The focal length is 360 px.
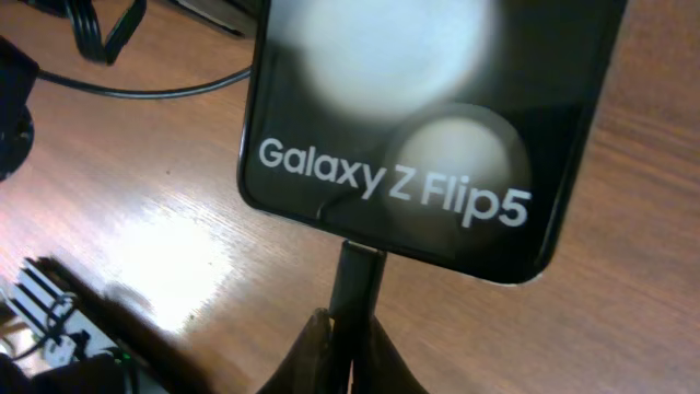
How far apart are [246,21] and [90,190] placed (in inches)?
15.93

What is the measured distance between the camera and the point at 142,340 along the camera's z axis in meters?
0.364

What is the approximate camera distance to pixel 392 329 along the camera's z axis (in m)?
0.277

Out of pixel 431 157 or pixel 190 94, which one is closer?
pixel 431 157

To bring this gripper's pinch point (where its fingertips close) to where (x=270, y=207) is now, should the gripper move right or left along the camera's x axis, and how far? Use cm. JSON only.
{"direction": "left", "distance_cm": 1.8}

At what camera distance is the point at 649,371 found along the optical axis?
0.718 feet

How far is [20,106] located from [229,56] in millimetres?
252

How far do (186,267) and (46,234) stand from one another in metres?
0.229

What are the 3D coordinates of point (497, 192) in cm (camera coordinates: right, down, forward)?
(2.8, -0.1, 6.7)

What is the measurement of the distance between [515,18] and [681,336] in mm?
259

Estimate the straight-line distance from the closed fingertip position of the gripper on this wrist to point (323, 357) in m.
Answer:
0.029

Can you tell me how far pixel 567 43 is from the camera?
6.2 centimetres

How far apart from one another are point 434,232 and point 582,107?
3.4cm

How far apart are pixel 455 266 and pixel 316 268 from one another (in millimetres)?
244

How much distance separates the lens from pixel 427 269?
10.72 inches

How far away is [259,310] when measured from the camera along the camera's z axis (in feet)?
1.047

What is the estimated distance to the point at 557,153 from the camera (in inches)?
2.49

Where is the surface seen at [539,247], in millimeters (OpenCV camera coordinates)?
(35, 10, 65)

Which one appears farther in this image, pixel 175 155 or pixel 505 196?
pixel 175 155

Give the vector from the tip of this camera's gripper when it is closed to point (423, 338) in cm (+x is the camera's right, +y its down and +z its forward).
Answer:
(5.8, 7.3, 17.3)

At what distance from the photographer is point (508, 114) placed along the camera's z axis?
0.066 m

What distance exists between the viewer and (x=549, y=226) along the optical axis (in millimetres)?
64

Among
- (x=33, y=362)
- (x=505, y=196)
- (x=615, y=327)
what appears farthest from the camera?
(x=33, y=362)

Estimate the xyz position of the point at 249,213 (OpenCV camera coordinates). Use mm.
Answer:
(-91, 17, 334)

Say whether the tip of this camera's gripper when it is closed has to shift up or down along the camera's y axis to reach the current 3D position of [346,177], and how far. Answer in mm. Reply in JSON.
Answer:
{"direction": "up", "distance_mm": 39}

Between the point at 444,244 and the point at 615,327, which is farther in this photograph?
the point at 615,327

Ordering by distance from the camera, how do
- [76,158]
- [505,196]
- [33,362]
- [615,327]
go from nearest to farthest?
[505,196] < [615,327] < [33,362] < [76,158]
